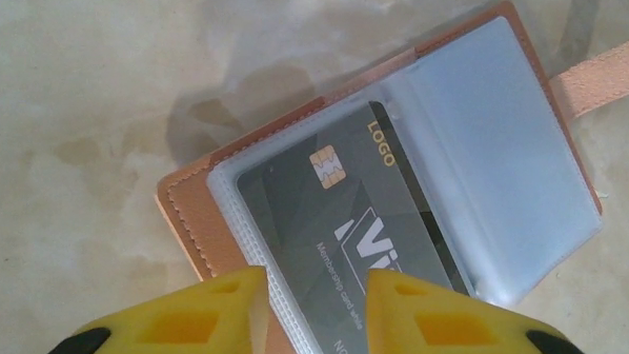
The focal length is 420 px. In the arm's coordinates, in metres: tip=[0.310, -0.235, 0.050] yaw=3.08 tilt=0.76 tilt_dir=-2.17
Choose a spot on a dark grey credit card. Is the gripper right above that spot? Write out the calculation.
Dark grey credit card: pixel (338, 207)
Spot straight below the gripper: (280, 274)
Error right in the picture ~ 0.017 m
Error up in the picture ~ 0.019 m
Picture right, in the arm's axes = (cos(yaw), sin(yaw)) = (cos(3.08), sin(3.08)) = (-0.998, 0.062)
Picture up, in the arm's axes = (-sin(yaw), cos(yaw)) = (-0.062, -0.998)
Move = error right * picture right + error up * picture up = 0.017 * (-0.998, 0.062) + 0.019 * (-0.062, -0.998) = (-0.018, -0.018) m
Target = tip + move = (0.310, -0.235) + (-0.018, -0.018) = (0.292, -0.253) m
Length of the move = sqrt((-0.018)**2 + (-0.018)**2) = 0.025 m
Lined up (within 0.02 m)? 0.025 >= 0.02, so no
